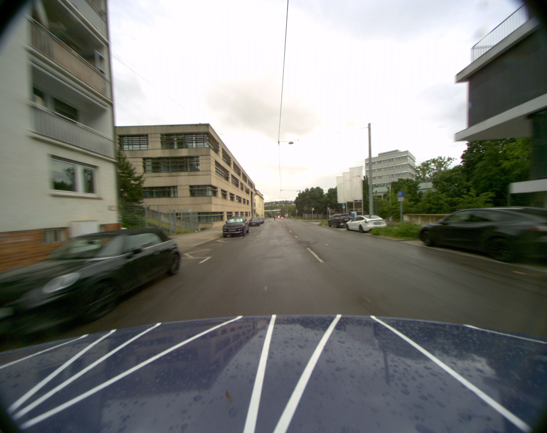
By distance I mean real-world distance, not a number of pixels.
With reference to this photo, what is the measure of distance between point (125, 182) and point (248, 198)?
54886 millimetres

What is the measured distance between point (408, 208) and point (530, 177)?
25139 mm

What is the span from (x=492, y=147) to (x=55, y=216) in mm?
62123

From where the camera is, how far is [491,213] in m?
6.07

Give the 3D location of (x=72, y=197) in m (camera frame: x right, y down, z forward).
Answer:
(-7.86, -0.83, 7.48)

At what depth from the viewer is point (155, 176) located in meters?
29.9

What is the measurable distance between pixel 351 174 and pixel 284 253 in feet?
71.7

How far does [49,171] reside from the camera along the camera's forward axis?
675 centimetres

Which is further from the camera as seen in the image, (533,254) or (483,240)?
(483,240)

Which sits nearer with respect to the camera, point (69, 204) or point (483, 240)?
point (483, 240)

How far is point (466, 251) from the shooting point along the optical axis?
679cm

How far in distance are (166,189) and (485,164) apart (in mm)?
63541

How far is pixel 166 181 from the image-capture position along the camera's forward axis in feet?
98.0

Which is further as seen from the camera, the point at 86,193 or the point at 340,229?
the point at 340,229

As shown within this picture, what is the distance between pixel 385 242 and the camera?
10.7 meters

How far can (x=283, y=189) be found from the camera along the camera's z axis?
52515 millimetres

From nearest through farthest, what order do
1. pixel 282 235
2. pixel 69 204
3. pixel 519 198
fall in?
pixel 69 204 < pixel 282 235 < pixel 519 198

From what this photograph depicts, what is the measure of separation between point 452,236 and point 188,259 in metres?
10.6

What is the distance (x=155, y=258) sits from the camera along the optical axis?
4.83 metres

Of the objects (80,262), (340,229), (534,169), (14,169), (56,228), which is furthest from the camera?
(340,229)

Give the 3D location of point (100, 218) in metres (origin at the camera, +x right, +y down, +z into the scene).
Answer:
(-7.72, -0.01, 8.53)

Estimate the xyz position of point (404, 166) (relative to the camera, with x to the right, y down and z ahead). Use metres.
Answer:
(54.16, -21.59, 79.97)

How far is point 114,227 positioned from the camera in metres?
9.25
